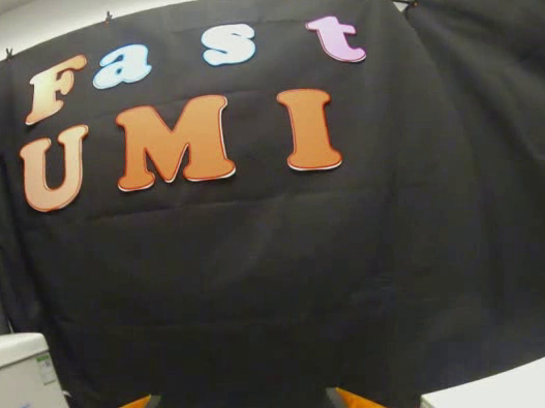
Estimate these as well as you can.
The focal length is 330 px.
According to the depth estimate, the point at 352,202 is 113.3 cm from the camera.
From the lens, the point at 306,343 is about 105.9 cm away.
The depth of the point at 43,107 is 118.0 cm.
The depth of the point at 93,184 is 112.8 cm.
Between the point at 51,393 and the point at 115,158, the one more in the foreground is the point at 51,393.
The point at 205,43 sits 122.5 cm from the camera.
